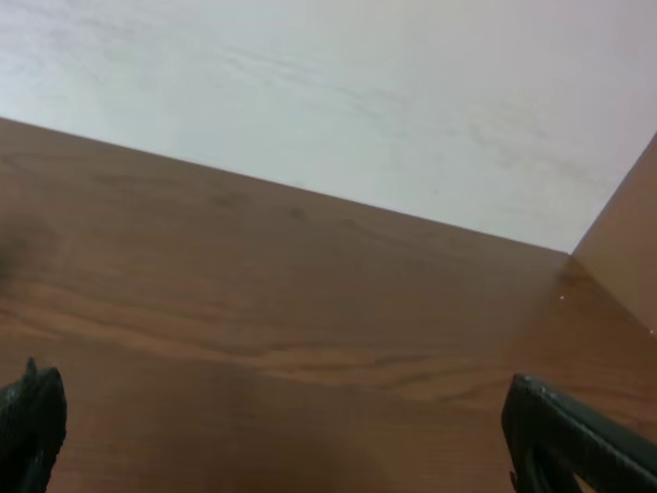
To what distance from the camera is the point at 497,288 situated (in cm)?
55.4

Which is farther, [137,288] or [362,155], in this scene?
[362,155]

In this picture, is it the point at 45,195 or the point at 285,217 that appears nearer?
the point at 45,195

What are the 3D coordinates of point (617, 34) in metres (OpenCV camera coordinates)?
(0.351, -0.258, 0.575)

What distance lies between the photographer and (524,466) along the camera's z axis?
0.092 metres

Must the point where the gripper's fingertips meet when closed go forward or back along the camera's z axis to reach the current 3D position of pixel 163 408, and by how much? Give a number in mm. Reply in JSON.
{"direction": "forward", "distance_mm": 182}

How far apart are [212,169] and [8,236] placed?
288 mm

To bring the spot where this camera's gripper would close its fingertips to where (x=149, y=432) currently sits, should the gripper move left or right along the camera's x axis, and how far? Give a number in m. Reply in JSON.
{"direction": "left", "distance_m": 0.099}

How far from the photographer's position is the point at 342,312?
16.55 inches

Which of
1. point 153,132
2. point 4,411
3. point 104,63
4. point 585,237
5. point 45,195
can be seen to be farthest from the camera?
point 585,237

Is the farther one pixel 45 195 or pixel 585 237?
pixel 585 237

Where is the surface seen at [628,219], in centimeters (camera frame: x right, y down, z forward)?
(41.2, -3.7, 65.3)

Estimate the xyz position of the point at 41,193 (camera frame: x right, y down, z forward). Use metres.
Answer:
(-0.301, -0.055, 0.436)

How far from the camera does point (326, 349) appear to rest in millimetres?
370

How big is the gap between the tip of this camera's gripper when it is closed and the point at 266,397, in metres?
0.230

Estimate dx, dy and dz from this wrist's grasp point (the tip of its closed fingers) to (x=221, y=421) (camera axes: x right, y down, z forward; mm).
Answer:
(-60, 79, 188)

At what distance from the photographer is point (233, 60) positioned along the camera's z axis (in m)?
0.542

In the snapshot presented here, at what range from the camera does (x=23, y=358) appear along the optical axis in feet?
0.896

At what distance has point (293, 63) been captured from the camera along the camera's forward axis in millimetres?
550

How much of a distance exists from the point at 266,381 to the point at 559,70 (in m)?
0.536

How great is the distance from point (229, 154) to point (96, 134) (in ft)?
0.592

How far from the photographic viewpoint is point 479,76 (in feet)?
1.911

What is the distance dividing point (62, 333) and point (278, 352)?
0.526ft

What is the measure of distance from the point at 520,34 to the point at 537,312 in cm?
33.5

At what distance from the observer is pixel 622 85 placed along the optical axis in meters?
0.606

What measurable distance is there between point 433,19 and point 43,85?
49.4cm

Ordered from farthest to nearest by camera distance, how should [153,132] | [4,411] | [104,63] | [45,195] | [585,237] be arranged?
[585,237] → [153,132] → [104,63] → [45,195] → [4,411]
